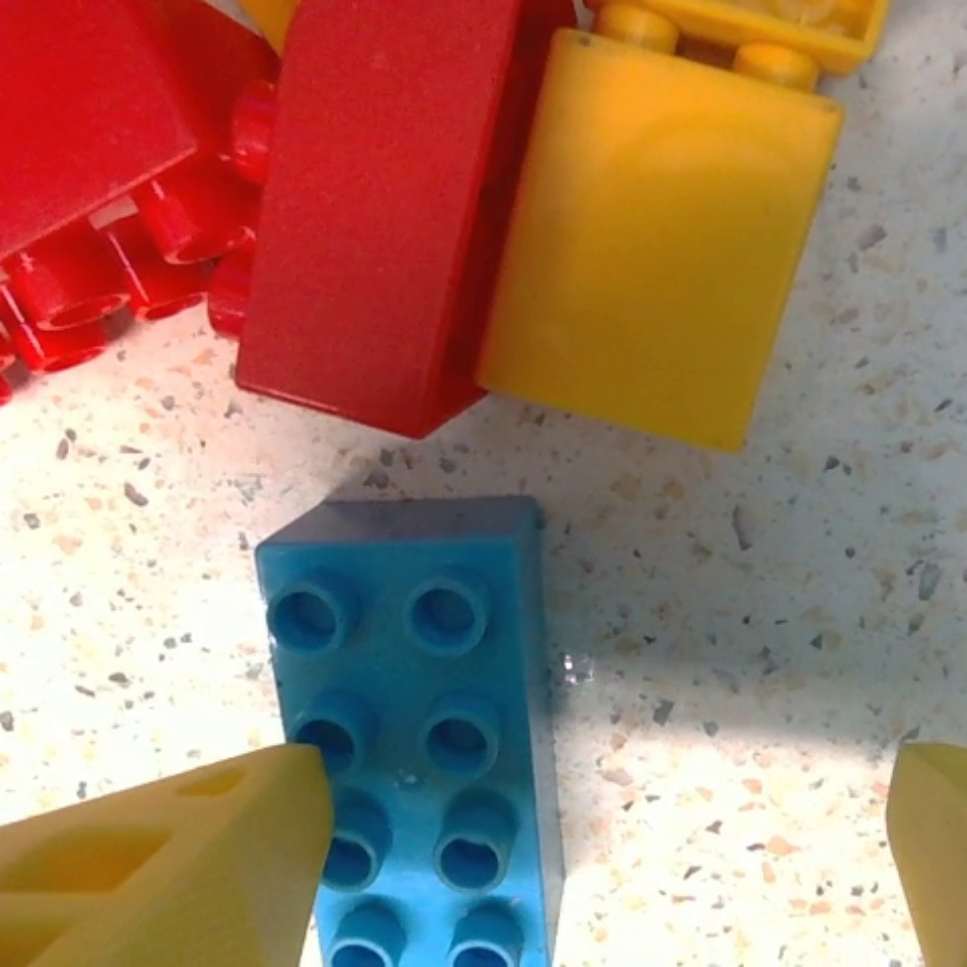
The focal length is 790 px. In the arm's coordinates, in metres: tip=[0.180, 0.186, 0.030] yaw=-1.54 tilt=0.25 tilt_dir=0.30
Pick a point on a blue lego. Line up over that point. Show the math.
Blue lego: pixel (411, 746)
Going straight down, the gripper lands at: (616, 695)
Gap right in the image: about -0.025 m
Gap up in the image: about 0.001 m
Image right, in the arm's axes = (cos(yaw), sin(yaw)) = (cos(-1.54), sin(-1.54)) = (0.031, -1.000)
Image up, in the arm's axes = (-sin(yaw), cos(yaw)) = (1.000, 0.031)
Move = gap right * image right + gap up * image up = -0.025 * (0.031, -1.000) + 0.001 * (1.000, 0.031) = (0.000, 0.025) m
Target = tip + move = (0.180, 0.186) + (0.000, 0.025) = (0.180, 0.211) m
Length of the move = sqrt(0.000^2 + 0.025^2) = 0.025 m
Lined up to begin with (within 0.02 m)? 0.025 >= 0.02, so no
